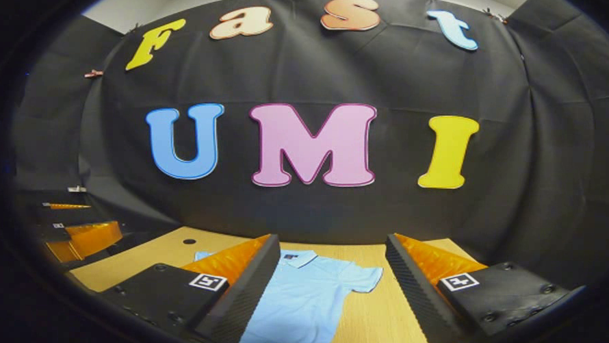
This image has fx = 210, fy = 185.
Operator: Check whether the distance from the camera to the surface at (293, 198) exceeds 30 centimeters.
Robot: yes
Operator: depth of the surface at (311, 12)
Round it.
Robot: approx. 47 centimeters
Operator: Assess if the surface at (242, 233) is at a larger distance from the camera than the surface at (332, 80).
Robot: yes
